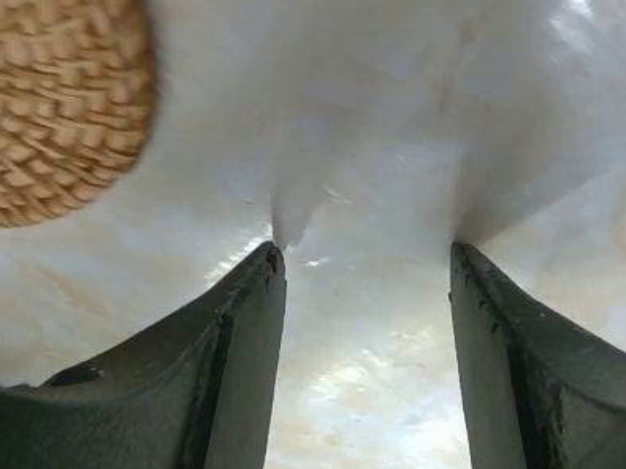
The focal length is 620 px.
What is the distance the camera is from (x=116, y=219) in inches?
6.12

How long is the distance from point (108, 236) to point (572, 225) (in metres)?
0.11

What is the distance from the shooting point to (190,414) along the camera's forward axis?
0.08 meters

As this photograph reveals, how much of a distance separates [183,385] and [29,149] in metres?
0.09

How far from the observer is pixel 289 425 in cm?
21.5

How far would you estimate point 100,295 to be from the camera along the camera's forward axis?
0.18 meters

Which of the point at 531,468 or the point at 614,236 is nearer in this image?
the point at 531,468

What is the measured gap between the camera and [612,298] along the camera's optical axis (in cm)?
15.0

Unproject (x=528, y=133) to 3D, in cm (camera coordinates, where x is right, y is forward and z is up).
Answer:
(4.3, 12.0, 2.0)

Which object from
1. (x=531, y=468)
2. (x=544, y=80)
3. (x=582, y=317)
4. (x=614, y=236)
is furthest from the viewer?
(x=582, y=317)

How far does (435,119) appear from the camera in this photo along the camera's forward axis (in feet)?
0.40

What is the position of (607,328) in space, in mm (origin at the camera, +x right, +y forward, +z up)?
(77, 158, -25)

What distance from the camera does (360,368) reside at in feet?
0.61

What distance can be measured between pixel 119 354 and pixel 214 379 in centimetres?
1.3

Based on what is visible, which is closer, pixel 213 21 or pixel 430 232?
pixel 213 21

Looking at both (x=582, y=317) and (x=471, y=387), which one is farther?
(x=582, y=317)

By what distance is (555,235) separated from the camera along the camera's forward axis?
13.8 centimetres

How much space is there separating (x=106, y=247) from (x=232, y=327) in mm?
77

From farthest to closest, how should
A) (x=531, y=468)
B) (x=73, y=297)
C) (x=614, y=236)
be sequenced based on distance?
(x=73, y=297) → (x=614, y=236) → (x=531, y=468)

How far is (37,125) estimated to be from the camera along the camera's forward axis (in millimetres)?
130

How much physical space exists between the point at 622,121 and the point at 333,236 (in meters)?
0.07

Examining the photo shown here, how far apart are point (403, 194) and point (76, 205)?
7.4 centimetres

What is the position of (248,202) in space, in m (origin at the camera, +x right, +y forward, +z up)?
(-0.015, 0.145, 0.008)
